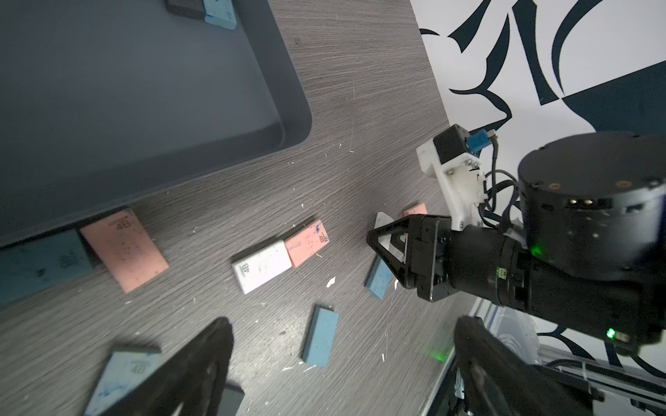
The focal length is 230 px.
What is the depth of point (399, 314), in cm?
30.7
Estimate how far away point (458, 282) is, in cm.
19.4
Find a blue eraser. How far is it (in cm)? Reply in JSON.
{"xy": [321, 335], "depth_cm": 22.1}
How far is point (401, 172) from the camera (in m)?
0.35
